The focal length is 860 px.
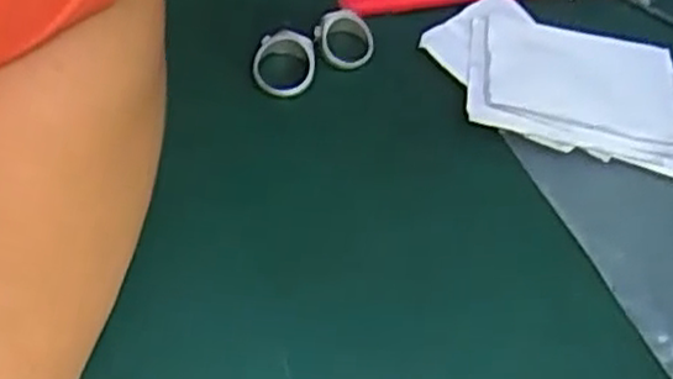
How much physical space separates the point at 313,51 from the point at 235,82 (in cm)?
3.2

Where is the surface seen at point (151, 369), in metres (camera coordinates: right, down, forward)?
(-0.058, 0.056, 0.264)

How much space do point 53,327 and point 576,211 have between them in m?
0.182

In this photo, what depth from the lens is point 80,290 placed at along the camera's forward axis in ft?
0.750

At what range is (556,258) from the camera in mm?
297

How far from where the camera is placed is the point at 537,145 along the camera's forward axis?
31.5 centimetres

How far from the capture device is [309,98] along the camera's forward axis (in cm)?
32.5

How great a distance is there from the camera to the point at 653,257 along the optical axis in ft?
0.995

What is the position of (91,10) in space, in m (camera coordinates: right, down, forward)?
(-0.066, -0.049, 0.227)

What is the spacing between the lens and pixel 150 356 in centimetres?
26.6

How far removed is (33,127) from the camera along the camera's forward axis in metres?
0.219

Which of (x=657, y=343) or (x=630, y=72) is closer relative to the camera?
(x=657, y=343)

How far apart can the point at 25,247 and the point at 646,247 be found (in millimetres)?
205

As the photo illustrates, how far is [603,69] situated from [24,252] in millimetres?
227

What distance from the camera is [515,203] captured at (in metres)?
0.305

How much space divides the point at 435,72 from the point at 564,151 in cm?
5.6

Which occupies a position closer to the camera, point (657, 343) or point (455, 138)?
point (657, 343)

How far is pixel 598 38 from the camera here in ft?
1.140

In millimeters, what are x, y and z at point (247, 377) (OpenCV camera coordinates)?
(-27, 57, 261)

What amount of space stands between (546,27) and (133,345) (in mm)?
202
